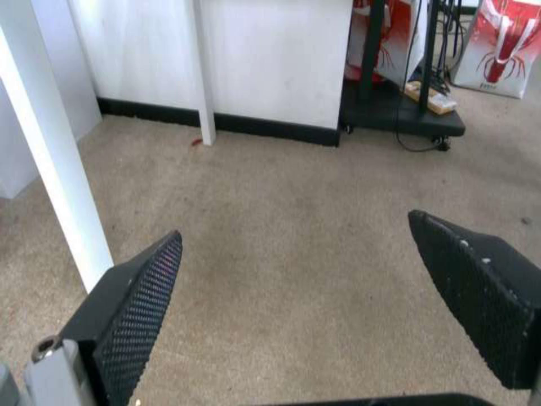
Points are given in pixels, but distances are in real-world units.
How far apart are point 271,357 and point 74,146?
41.3 cm

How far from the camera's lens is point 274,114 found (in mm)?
906

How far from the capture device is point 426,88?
2.938 ft

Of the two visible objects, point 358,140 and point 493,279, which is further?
point 358,140

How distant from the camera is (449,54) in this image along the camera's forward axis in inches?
60.91

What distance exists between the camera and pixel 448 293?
0.098 m

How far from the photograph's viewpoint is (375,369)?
0.465 m

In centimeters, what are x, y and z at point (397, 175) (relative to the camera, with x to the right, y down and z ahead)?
(38.0, -7.6, 82.3)

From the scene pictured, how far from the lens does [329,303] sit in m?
0.545

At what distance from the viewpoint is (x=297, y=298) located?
550mm

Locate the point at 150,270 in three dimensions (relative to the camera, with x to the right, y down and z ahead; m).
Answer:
(-0.042, 0.016, 0.095)

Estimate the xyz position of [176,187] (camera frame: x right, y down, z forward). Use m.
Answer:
(-0.266, -0.045, 0.764)

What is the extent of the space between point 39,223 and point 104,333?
0.801m

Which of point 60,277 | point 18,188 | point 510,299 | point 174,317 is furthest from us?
point 18,188

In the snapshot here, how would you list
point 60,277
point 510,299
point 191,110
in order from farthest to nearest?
point 191,110, point 60,277, point 510,299

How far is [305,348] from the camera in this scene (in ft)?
1.590

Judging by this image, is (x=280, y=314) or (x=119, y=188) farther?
(x=119, y=188)

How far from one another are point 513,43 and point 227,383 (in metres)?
1.457

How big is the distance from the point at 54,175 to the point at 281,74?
0.624 metres

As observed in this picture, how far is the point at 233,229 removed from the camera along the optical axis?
0.667 metres

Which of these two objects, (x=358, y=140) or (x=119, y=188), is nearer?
(x=119, y=188)

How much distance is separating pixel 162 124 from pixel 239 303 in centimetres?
66.5

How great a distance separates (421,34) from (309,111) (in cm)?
39.4
